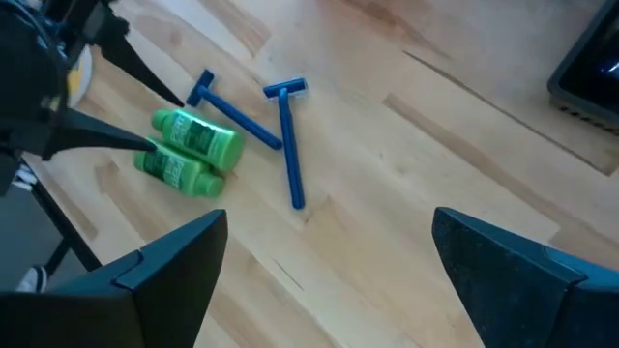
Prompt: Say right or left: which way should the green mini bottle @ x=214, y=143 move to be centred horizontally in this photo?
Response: right

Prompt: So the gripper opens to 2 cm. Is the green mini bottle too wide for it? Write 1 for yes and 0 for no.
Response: 1

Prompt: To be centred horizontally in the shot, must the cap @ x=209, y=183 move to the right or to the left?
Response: right

